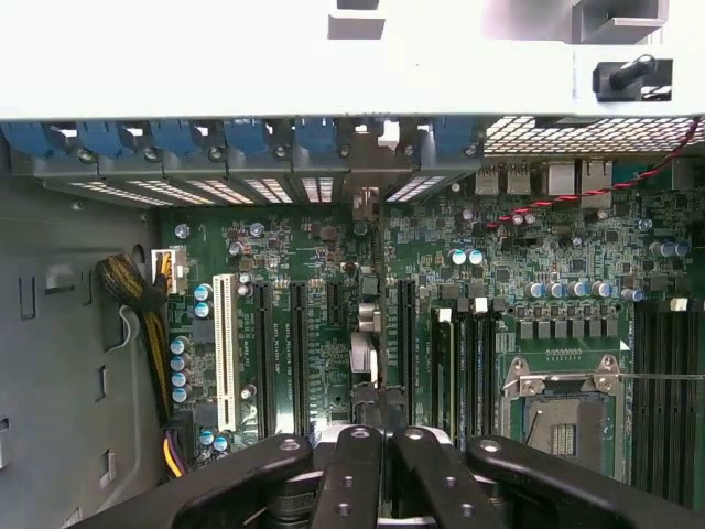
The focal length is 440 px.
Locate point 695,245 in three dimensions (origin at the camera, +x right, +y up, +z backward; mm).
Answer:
(208, 15, -260)

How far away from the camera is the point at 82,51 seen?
0.092 meters

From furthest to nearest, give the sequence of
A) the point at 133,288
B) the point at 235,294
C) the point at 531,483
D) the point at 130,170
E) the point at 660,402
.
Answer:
the point at 660,402 > the point at 235,294 > the point at 133,288 > the point at 130,170 > the point at 531,483

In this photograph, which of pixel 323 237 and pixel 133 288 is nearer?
pixel 133 288

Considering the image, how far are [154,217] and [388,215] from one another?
13.2 cm

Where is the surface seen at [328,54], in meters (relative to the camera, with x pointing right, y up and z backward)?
(-0.005, 0.048, -0.096)

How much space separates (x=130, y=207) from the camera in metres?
0.216

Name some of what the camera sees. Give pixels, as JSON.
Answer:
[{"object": "gpu", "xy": [378, 331]}]

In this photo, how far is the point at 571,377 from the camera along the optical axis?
0.825ft

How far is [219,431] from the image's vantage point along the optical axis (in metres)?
0.245

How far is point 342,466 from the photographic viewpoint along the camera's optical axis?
0.092 meters

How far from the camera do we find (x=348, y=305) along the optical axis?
249 mm

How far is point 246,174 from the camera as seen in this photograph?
0.473 feet

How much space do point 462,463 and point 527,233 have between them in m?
0.187

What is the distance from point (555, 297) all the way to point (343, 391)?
0.135 meters

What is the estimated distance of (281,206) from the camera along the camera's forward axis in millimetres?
246

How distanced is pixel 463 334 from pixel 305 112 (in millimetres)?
185
